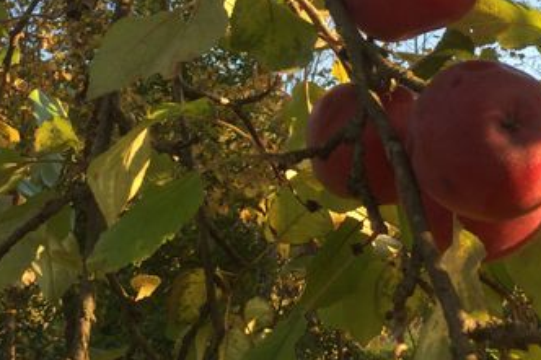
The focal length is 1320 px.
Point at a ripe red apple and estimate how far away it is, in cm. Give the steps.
Location: (486, 140)
Opposite edges: (434, 77), (538, 206)
Apparent span = sqrt((538 - 434)^2 + (206 - 77)^2) = 166 px
Actual span ≈ 7.0 cm
Distance from the camera = focal length * actual span / apparent span = 1320 * 7.0 / 166 = 55.7 cm
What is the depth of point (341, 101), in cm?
65.0
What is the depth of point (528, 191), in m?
0.553
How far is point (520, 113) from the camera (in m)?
0.561
